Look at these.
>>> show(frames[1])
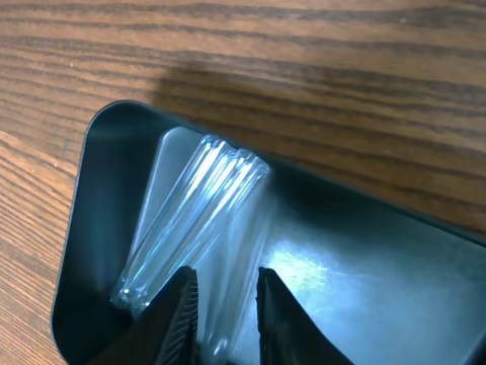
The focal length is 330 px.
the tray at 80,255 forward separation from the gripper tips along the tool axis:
49 millimetres
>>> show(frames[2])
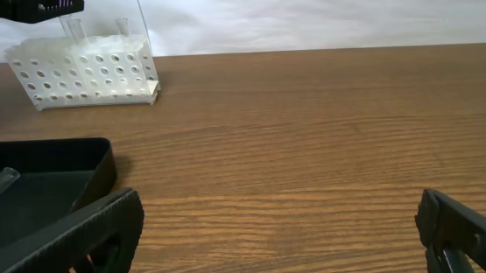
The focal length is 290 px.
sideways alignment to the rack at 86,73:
left: 284 millimetres
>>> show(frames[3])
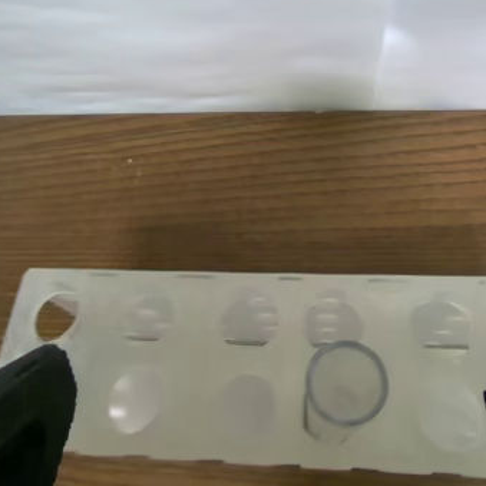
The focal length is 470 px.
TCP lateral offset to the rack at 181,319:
left: 31 millimetres
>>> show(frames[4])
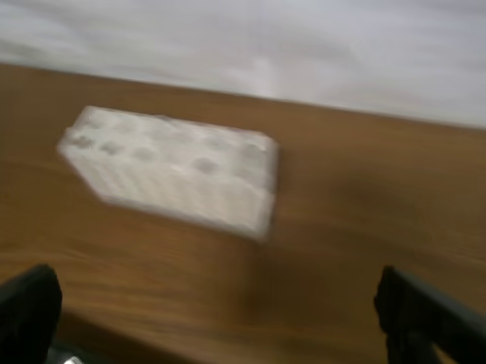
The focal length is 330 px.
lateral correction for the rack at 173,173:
left
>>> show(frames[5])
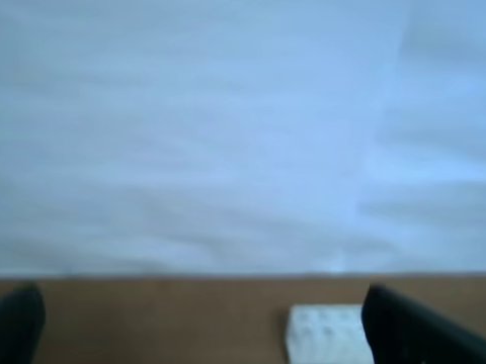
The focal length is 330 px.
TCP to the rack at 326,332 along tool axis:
250 millimetres
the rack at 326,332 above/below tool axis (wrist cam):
down: 312 millimetres
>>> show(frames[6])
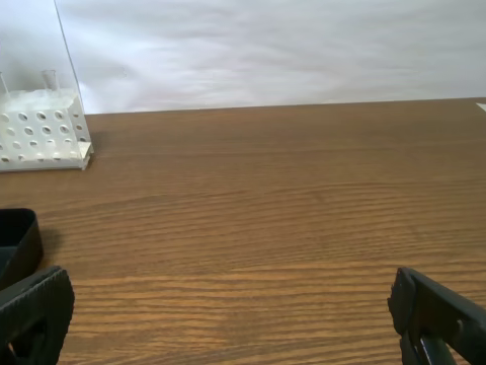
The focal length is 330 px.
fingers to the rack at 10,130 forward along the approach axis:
315 millimetres
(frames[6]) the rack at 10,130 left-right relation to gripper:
left
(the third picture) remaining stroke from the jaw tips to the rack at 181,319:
40 millimetres
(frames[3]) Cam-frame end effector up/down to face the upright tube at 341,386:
down
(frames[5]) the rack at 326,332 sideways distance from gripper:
right: 158 millimetres
